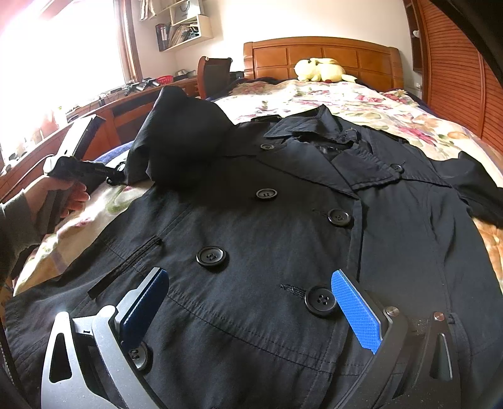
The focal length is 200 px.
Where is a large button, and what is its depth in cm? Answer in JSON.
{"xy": [210, 256], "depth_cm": 16.8}
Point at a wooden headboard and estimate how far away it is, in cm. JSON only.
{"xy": [360, 64], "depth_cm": 106.9}
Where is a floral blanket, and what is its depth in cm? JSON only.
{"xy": [393, 112], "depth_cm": 56.3}
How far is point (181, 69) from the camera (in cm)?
161.9
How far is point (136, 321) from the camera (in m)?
0.07
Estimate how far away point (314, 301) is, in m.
0.12
